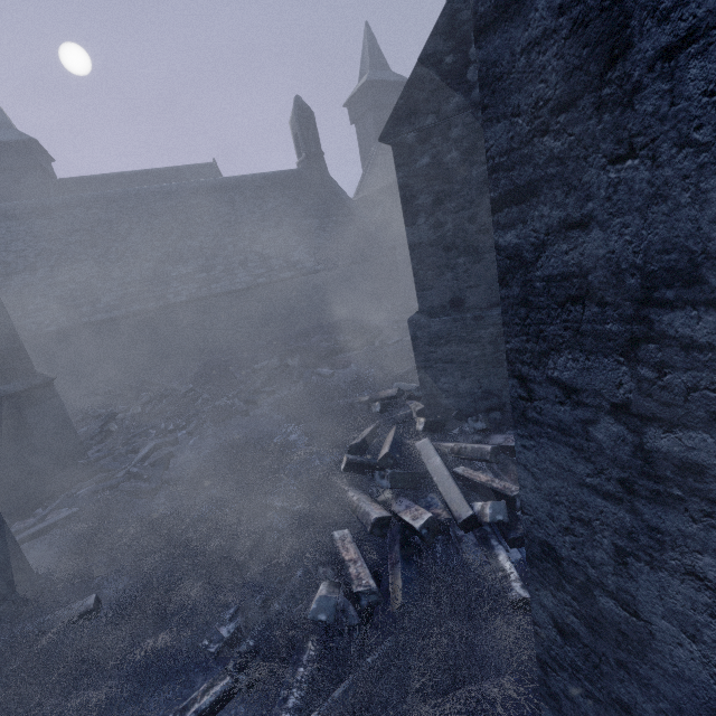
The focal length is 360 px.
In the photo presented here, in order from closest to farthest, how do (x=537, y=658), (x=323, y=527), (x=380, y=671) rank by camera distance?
(x=537, y=658), (x=380, y=671), (x=323, y=527)

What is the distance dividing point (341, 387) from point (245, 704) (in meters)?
6.11

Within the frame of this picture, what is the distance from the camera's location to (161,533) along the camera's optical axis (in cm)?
493

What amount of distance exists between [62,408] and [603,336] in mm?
8884

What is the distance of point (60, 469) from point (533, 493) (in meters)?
8.63

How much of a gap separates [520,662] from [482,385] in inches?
133

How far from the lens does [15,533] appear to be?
609 centimetres

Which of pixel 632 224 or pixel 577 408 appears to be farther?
pixel 577 408

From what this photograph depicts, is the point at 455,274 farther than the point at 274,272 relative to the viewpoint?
No

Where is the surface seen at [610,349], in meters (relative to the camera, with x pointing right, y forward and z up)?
(0.89, 1.26, 0.03)

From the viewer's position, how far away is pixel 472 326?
5168 mm

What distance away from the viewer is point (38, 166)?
1026 inches

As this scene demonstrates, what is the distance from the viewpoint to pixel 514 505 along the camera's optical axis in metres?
4.11

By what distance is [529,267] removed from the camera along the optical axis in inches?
56.9

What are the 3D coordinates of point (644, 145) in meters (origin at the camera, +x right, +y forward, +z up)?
(0.80, 1.00, 0.59)

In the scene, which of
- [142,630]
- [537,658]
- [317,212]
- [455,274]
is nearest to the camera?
[537,658]

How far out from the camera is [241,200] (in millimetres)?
20547

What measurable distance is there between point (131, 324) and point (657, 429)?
58.6ft

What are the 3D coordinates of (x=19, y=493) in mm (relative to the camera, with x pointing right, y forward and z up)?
(-6211, 6570, -2495)

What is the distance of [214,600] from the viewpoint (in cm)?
373

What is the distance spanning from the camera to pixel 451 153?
4.55 metres

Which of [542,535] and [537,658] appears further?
[537,658]

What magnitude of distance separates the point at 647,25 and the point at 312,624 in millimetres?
4359
